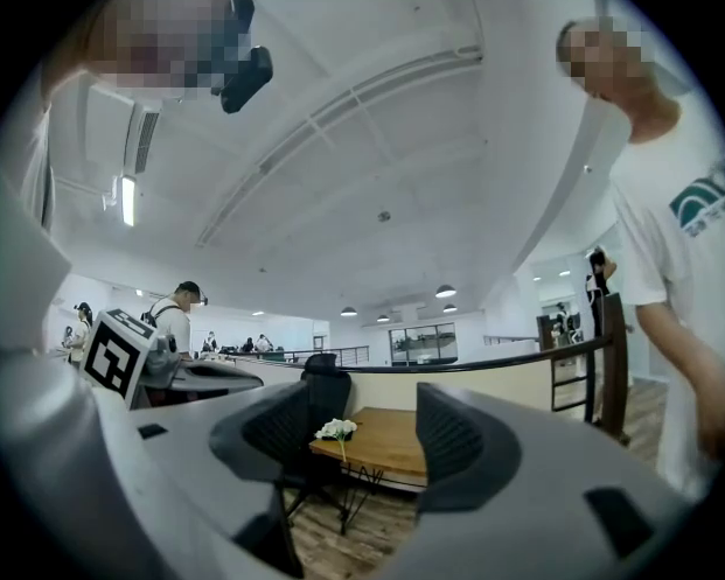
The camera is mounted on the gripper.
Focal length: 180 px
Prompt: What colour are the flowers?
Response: The flowers are white.

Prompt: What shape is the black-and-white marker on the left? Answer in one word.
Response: Square

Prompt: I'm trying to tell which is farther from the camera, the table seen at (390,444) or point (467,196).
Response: point (467,196)

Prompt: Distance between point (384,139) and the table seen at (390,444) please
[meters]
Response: about 2.95 metres

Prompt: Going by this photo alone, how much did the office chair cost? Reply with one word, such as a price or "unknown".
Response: Unknown

